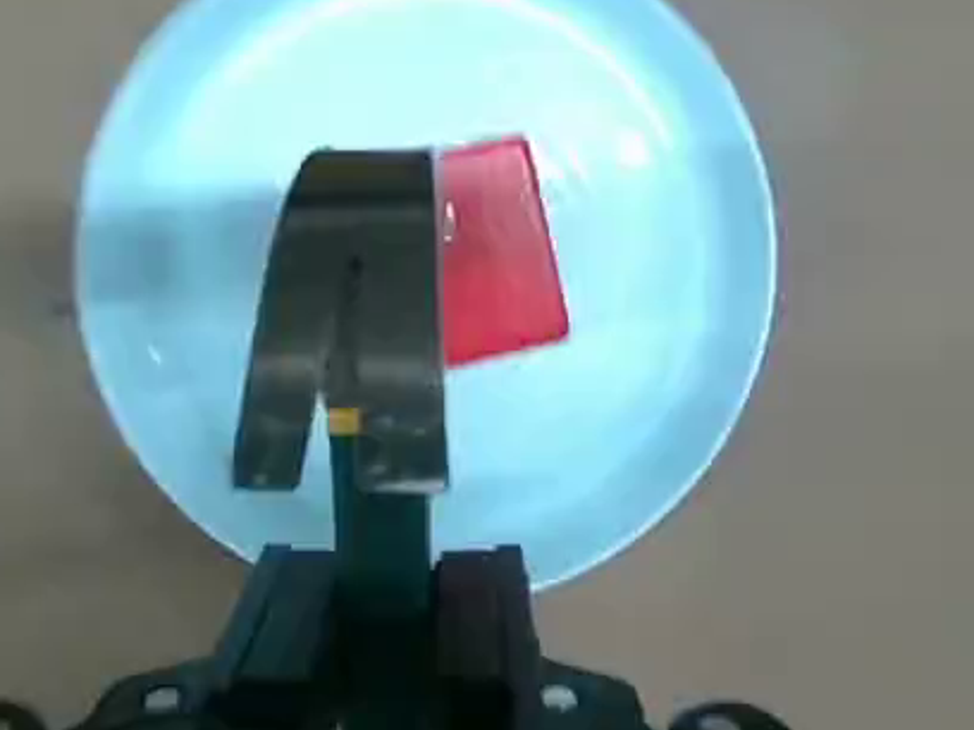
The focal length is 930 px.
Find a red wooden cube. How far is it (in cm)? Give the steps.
Position in the image: (497, 251)
Edge pixels: (468, 144), (510, 355)
Size in the image = √((510 - 468)² + (355 - 144)²) = 215 px
Real size ≈ 5.1 cm
Depth = focal length · real size / size in the image = 930 · 5.1 / 215 = 22.1 cm
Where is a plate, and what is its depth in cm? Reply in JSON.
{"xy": [636, 390], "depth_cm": 27.4}
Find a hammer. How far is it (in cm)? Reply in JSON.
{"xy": [385, 533], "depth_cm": 12.3}
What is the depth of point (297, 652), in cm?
11.1
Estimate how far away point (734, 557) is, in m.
0.286
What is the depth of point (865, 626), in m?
0.292
